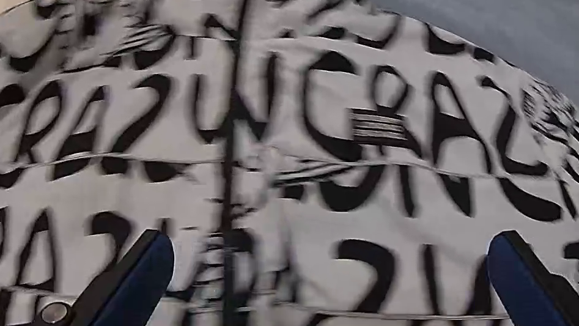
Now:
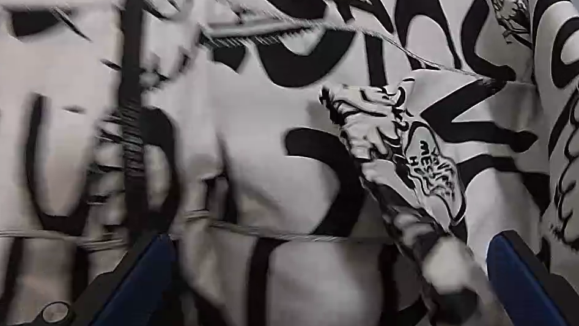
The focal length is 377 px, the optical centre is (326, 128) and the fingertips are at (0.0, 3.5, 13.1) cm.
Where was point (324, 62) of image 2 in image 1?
[365, 189]
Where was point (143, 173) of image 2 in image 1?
[233, 268]
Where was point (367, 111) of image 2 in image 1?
[400, 221]
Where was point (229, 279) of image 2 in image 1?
out of view
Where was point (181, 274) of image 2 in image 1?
out of view
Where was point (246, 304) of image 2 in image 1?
out of view
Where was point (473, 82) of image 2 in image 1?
[500, 183]
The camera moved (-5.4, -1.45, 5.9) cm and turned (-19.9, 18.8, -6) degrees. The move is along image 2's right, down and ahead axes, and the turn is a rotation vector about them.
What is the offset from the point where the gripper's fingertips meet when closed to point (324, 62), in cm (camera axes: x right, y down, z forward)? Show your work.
Match in image 1: (365, 189)
Lens distortion: small
With the camera's turn undone = (365, 189) rotated by (19.9, -18.8, 6) degrees = (239, 53)
Disparity in x = 239 - 324 = -85 px
Pixels from centre = 239 - 326 = -87 px
Depth = (focal length * move right - pixels from centre * move ahead) / disparity = (377 * (-5.4) - (-87) * 5.9) / (-85) = (-2035.8 - (-513.3)) / (-85) = -1522.5 / (-85) = 17.9 cm
Right of the camera = (x - centre x) * depth / focal length = (324 - 326) * 17.9 / 377 = -0.1 cm
Down from the camera = (y - centre y) * depth / focal length = (62 - 128) * 17.9 / 377 = -3.1 cm
From the fingertips = (right, down, depth) - fingertips = (-0.1, -3.1, 17.9) - (0.0, 3.5, 13.1) = (-0.1, -6.6, 4.8) cm
If I closed now, would that point be between the fingertips? no
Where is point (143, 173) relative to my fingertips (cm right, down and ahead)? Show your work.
Match in image 1: (233, 268)
Lens distortion: too large to triangulate
Depth: about 12.9 cm
Right of the camera: about -6.9 cm
Down from the camera: about 1.7 cm
From the fingertips = (right, down, depth) - fingertips = (-6.9, 1.7, 12.9) - (0.0, 3.5, 13.1) = (-6.9, -1.8, -0.2) cm
If I closed now, would that point be between the fingertips? no
